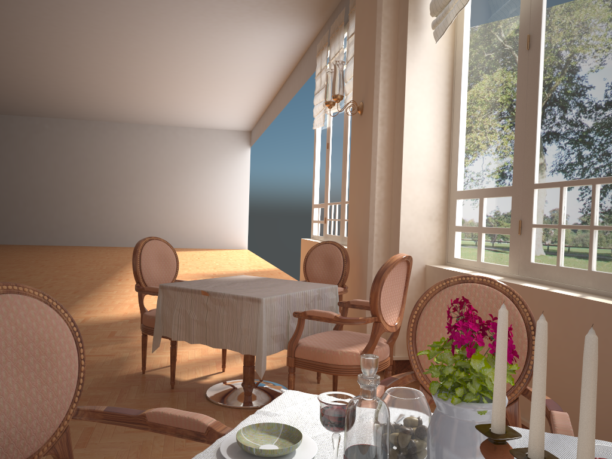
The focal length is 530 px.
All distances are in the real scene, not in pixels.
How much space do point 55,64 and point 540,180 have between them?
10456 mm

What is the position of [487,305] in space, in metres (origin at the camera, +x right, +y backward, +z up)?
(0.55, -1.59, -0.21)

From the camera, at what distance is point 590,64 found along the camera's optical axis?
2417 millimetres

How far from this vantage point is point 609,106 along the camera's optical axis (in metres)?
2.30

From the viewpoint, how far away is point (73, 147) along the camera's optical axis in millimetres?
16764

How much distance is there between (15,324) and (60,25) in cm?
865

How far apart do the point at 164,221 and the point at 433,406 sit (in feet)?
50.3

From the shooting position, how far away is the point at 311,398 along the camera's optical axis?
121 centimetres

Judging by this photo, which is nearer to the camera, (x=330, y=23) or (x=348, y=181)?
(x=348, y=181)

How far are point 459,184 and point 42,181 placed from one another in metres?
16.1

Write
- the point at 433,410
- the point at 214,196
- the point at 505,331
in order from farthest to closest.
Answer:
the point at 214,196 → the point at 433,410 → the point at 505,331

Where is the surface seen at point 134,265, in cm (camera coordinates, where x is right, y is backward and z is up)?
(-116, -358, -20)

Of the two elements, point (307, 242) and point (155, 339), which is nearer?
point (155, 339)

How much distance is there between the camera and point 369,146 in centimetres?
387

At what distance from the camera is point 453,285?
65.5 inches

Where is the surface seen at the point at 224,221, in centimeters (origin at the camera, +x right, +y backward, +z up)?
(-275, -1785, 49)

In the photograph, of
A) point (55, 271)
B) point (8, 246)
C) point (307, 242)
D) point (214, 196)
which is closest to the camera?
point (307, 242)

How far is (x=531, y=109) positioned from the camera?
9.23 feet

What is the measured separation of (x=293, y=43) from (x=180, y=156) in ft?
31.2

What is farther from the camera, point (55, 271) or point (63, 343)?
point (55, 271)

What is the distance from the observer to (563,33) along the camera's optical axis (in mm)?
2596

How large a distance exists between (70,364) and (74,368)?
0.02m

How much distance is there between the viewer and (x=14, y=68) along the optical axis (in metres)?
10.9
